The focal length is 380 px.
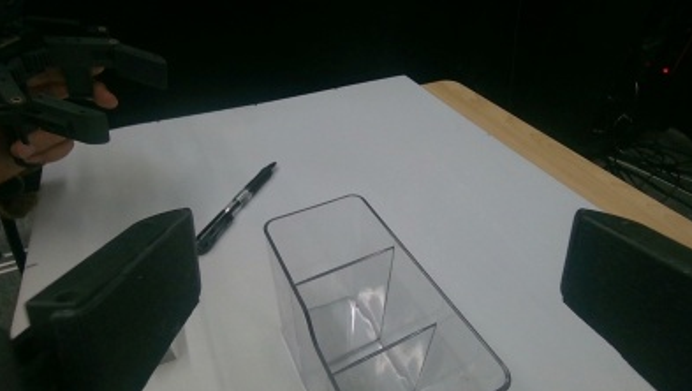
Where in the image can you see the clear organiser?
[379,321]

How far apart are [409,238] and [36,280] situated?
1.017 feet

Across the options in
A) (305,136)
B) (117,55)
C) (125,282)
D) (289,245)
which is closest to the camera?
(125,282)

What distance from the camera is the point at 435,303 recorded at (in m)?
0.186

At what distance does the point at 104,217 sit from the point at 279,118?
243mm

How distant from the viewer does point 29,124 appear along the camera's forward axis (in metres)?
0.242

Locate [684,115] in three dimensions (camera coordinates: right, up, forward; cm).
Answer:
(149.7, 35.5, 171.6)

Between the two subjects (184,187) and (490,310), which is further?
(184,187)

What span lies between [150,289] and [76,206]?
375 mm

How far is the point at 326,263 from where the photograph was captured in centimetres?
25.1

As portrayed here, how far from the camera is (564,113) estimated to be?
1527 millimetres

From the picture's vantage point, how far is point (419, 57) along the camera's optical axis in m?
1.283

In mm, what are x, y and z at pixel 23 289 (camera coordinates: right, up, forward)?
(-252, -74, 292)

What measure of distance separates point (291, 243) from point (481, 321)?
15.9 centimetres

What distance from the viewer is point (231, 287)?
0.299m

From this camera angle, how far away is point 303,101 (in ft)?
1.816

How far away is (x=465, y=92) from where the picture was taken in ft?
2.105

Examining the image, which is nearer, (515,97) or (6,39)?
(6,39)
